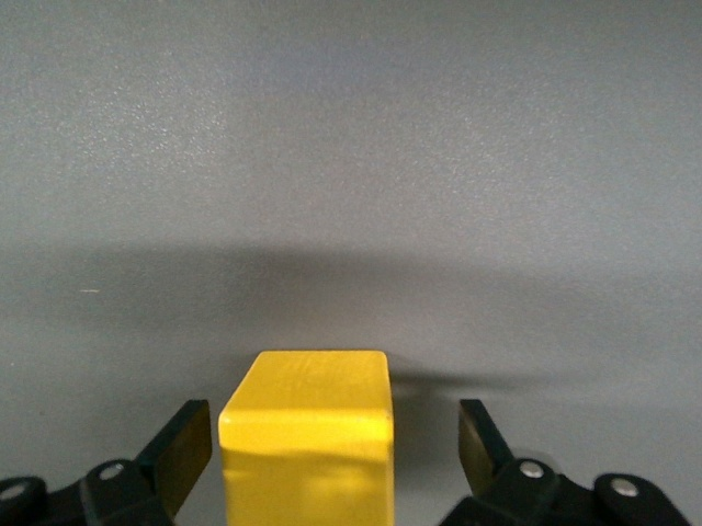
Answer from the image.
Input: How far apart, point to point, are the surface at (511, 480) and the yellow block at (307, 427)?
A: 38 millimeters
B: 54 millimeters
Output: B
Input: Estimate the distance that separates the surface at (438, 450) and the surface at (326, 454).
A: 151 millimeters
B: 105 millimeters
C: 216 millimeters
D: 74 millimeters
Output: D
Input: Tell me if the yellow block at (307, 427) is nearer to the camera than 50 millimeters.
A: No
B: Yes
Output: A
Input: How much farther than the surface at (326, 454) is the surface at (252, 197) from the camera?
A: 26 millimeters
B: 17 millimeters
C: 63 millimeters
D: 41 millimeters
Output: D
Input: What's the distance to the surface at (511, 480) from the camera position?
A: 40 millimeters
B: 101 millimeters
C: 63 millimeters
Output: B
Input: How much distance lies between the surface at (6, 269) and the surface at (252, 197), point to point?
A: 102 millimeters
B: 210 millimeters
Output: A
